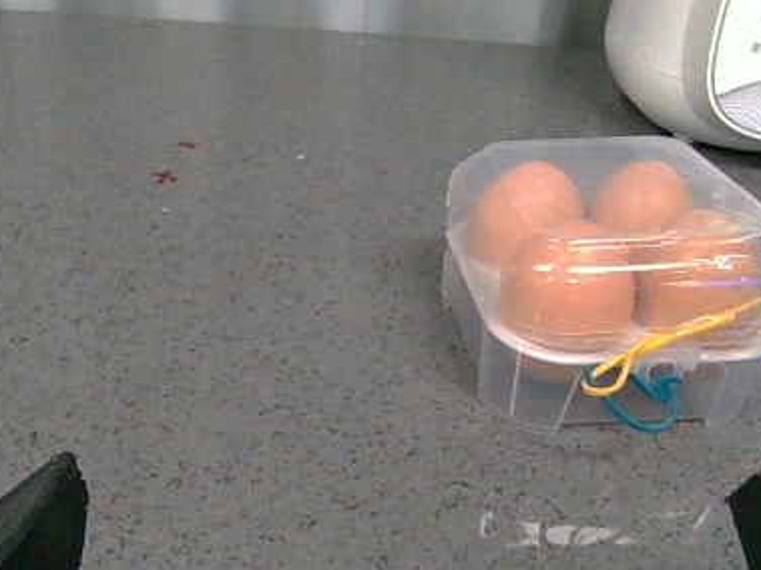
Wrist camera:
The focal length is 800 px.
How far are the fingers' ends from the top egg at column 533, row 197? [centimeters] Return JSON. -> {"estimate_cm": 20.3}
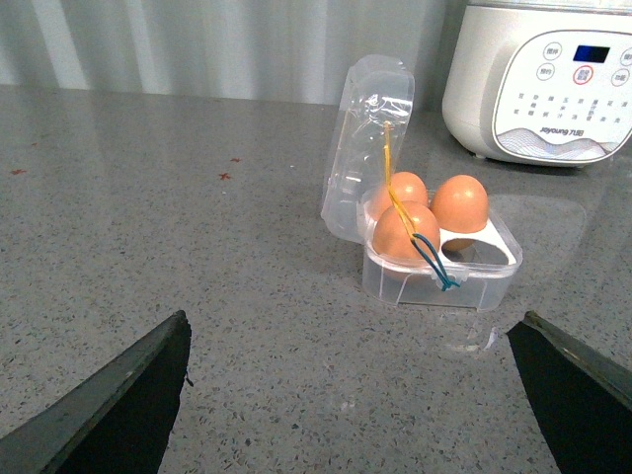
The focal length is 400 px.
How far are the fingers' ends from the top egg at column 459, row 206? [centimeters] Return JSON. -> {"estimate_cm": 21.1}
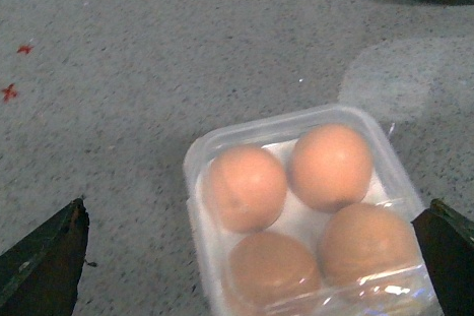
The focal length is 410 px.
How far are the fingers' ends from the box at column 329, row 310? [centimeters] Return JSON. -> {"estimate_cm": 9.4}
